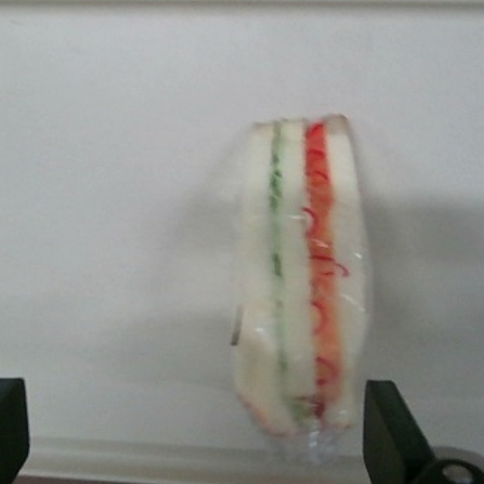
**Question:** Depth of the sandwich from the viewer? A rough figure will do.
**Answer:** 23 centimeters

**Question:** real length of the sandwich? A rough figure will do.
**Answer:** 15 centimeters

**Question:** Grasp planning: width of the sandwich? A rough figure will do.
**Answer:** 6 centimeters

